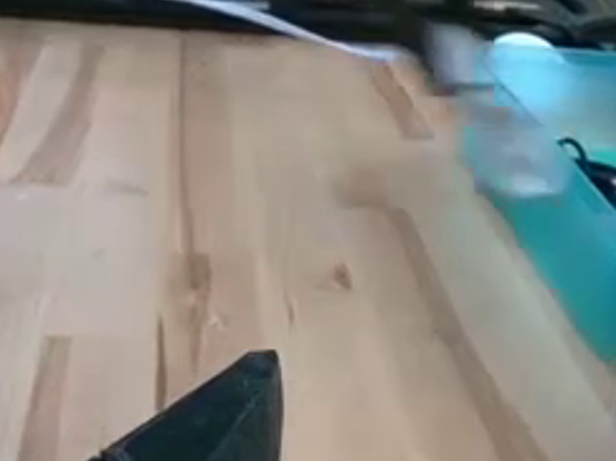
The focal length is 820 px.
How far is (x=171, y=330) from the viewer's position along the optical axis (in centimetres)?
34.5

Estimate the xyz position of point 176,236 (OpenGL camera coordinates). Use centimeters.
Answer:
(-6.2, -0.3, -40.8)

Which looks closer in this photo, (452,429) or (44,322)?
(452,429)

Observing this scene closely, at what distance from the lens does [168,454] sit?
7.6cm

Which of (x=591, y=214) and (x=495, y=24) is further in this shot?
(x=495, y=24)

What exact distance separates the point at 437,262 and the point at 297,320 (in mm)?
88

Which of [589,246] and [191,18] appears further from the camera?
[191,18]

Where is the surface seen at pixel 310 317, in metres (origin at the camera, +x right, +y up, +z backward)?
(0.002, -0.038, -0.362)

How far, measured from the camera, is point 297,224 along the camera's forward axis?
0.43 meters

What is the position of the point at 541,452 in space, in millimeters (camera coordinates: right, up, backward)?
(88, -83, -301)

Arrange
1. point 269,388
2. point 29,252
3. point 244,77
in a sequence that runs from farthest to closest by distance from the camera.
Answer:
point 244,77 > point 29,252 > point 269,388

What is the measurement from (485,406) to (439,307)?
0.219ft

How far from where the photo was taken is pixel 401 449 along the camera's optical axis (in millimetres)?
297

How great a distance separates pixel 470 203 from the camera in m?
0.47

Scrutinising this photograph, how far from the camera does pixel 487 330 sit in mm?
364

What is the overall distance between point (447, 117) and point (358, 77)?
0.284ft

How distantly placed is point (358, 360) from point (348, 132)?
0.23 meters

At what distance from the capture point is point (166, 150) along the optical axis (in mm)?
488

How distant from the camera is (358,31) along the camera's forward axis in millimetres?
716

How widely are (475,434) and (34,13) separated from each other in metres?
0.52

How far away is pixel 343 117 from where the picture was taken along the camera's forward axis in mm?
555

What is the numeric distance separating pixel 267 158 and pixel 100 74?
0.513 ft

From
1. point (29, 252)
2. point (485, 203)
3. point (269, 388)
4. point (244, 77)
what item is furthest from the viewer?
point (244, 77)
